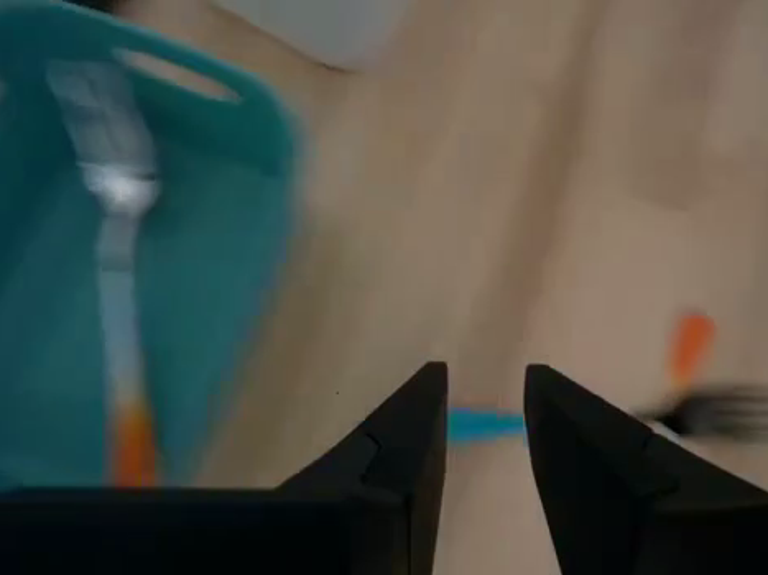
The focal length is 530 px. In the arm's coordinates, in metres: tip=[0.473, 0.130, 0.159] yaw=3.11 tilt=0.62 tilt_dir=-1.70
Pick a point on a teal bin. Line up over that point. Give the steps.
Teal bin: pixel (10, 355)
Where the gripper would land: (446, 424)
Offset right in the image ≈ -0.206 m
Offset up in the image ≈ 0.030 m
Image right, in the arm's axes = (cos(yaw), sin(yaw)) = (cos(3.11), sin(3.11)) = (-1.000, 0.032)
Image up, in the arm's axes = (-sin(yaw), cos(yaw)) = (-0.032, -1.000)
Move = offset right × image right + offset up × image up = -0.206 × (-1.000, 0.032) + 0.030 × (-0.032, -1.000) = (0.205, -0.037) m
Target = tip + move = (0.473, 0.130) + (0.205, -0.037) = (0.678, 0.093) m
Distance to move = √(0.205² + (-0.037)²) = 0.208 m
Lined up before the move (within 0.02 m)? 0.208 ≥ 0.02, so no
